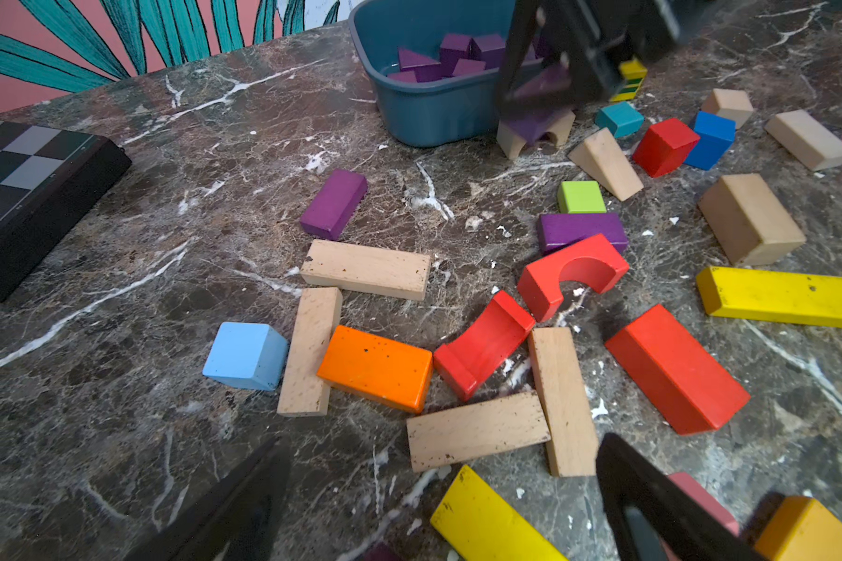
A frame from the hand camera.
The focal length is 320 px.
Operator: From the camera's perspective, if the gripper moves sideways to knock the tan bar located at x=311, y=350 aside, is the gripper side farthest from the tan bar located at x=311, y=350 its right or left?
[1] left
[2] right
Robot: [2] right
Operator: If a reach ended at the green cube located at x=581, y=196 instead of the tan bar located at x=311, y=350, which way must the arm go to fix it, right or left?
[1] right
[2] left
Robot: [2] left
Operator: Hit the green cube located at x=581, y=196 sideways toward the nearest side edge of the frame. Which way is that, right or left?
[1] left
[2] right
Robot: [2] right
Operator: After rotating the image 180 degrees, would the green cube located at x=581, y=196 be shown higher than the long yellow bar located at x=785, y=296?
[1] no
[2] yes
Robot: [1] no
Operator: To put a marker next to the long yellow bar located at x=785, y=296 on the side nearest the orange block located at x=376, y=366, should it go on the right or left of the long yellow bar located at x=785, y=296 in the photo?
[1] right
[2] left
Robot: [2] left
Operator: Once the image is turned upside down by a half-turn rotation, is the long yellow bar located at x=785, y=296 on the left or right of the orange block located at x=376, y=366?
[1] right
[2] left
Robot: [2] left
